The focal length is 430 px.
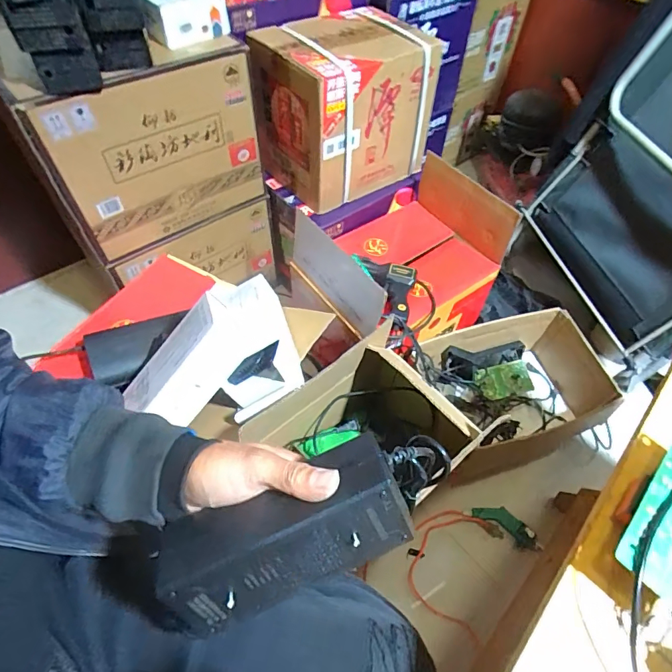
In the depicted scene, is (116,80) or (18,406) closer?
(18,406)

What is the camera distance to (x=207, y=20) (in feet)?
2.402

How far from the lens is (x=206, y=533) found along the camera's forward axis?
326 mm

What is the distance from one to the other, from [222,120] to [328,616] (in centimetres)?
81.2

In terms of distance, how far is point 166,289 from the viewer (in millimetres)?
914

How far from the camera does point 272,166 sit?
39.15 inches

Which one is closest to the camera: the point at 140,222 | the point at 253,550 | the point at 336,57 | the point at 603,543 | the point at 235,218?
the point at 253,550

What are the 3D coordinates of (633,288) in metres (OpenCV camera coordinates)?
(0.651, -0.104, 0.907)

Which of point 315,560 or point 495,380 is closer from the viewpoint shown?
point 315,560

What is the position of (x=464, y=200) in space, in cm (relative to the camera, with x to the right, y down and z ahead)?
(28.9, -30.4, 94.4)

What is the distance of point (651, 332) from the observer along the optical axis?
0.808m

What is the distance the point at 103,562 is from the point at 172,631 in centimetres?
10.0

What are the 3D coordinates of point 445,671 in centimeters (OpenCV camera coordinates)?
(18.5, 56.0, 72.0)

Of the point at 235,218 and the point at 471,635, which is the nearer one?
the point at 471,635

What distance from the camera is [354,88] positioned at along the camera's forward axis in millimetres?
781

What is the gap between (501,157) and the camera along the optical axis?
1.375 meters

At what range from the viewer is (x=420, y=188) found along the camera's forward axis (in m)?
1.022

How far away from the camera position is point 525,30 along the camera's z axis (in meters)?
1.296

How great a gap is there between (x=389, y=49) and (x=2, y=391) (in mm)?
812

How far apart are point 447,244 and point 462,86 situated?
0.685m

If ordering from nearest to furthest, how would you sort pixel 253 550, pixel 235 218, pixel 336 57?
1. pixel 253 550
2. pixel 336 57
3. pixel 235 218

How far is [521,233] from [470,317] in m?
0.354

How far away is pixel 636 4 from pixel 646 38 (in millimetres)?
289
